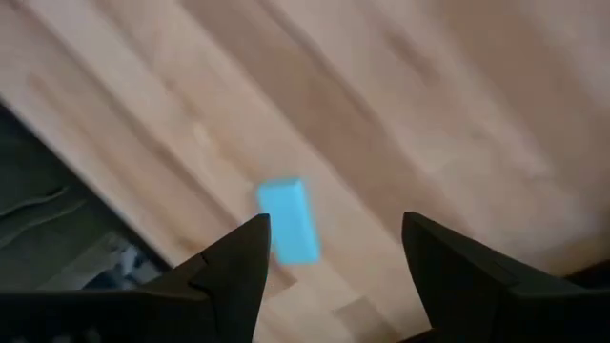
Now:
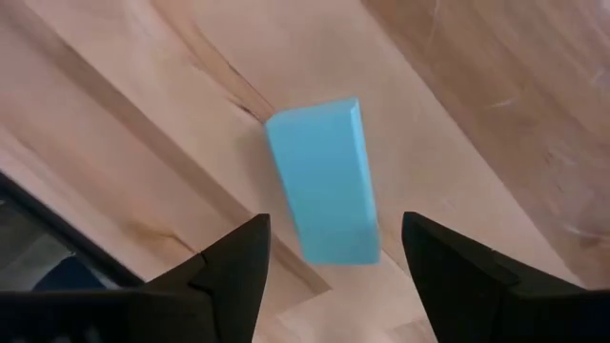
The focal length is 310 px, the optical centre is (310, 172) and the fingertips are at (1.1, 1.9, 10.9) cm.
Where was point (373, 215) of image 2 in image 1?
[314, 236]
